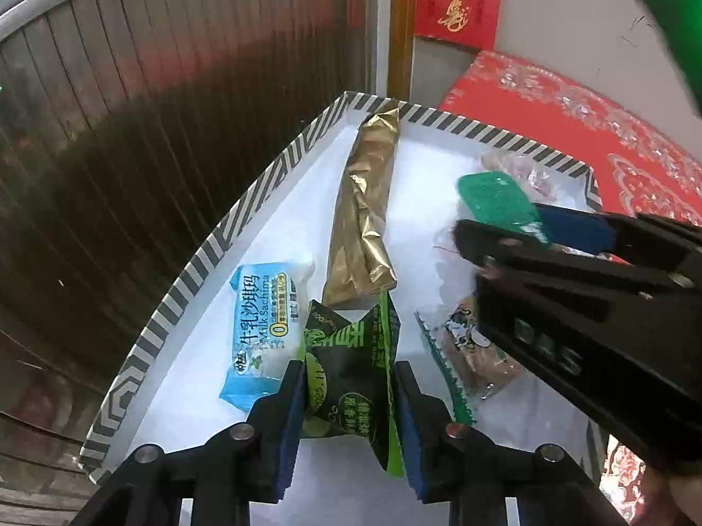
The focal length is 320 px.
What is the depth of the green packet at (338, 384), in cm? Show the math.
Physical size ≈ 2.8 cm
Edges: (307, 385), (391, 383)
Apparent size = √((391 - 307)² + (385 - 383)²) = 84 px
Depth = focal length · physical size / apparent size = 320 · 2.8 / 84 = 10.7 cm
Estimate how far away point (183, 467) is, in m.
0.065
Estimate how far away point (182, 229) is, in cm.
33.6
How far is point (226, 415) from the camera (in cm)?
14.5
